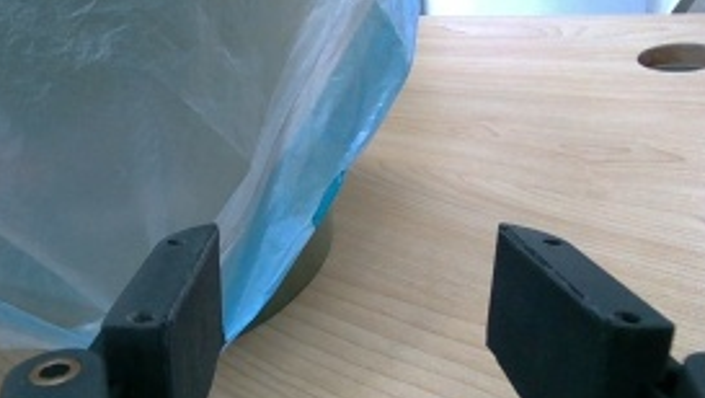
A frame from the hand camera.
**Question:** Please compare the tabletop located at x=541, y=158 and the spot at x=481, y=112 and say which is nearer to the camera.
**Answer:** The tabletop located at x=541, y=158

**Question:** Please compare the spot at x=233, y=378 and the spot at x=675, y=161 and say which is nearer to the camera.
**Answer:** The spot at x=233, y=378

**Question:** Please compare the spot at x=445, y=83 and the spot at x=579, y=161 and say which is nearer to the camera.
**Answer:** The spot at x=579, y=161

**Question:** Estimate the distance from the camera to the spot at x=435, y=182. Give it in centimetres.
**Answer:** 32.6 cm

**Question:** what's the real distance the spot at x=233, y=378 to the tabletop located at x=541, y=158
Give it in centimetres.
**Answer:** 20.8 cm

**Question:** Calculate the distance from the spot at x=435, y=182 to the spot at x=579, y=161. Give it in centimetres.
**Answer:** 7.8 cm

**Question:** For this image, determine the depth of the spot at x=553, y=151. Give it in centimetres.
**Answer:** 33.2 cm

**Question:** Estimate, in the real 3D scene, the distance from the spot at x=445, y=83 to the spot at x=553, y=151. Give it in centimetres.
**Answer:** 12.9 cm

